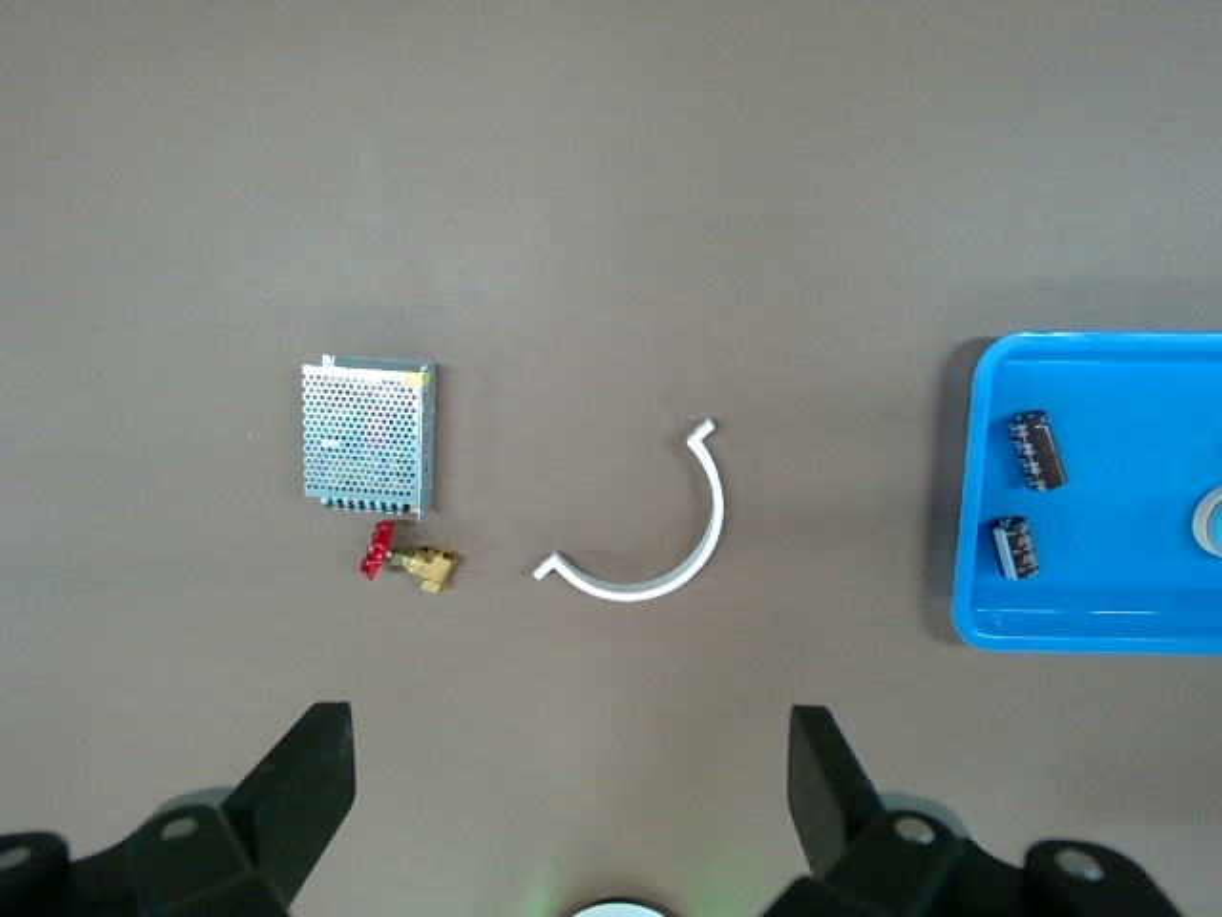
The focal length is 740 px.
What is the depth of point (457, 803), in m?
0.70
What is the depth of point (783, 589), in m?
0.65
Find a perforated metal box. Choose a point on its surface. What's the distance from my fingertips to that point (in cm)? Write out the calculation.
Where the fingertips would meet: at (570, 746), depth ≈ 16.4 cm
Perforated metal box: at (367, 409), depth ≈ 59.9 cm
Ahead = object depth - fingertip depth = 59.9 - 16.4 = 43.5 cm
Right of the fingertips ≈ -19.2 cm
Down from the fingertips ≈ -10.8 cm
Total distance = √(ahead² + right² + down²) = √(43.5² + (-19.2)² + (-10.8)²) = 48.8 cm
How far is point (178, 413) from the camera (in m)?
0.64
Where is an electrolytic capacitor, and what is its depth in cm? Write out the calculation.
Position in the image: (1033, 440)
Edge pixels: (1024, 413), (1049, 489)
Apparent span = √((1049 - 1024)² + (489 - 413)²) = 80 px
Actual span ≈ 6.5 cm
Depth = focal length · actual span / apparent span = 740 · 6.5 / 80 = 60.1 cm
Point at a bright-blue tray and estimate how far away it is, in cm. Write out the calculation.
Position in the image: (1127, 583)
Edge pixels: (1087, 333), (1087, 652)
Apparent span = 652 - 333 = 319 px
Actual span ≈ 26.6 cm
Depth = focal length · actual span / apparent span = 740 · 26.6 / 319 = 61.7 cm
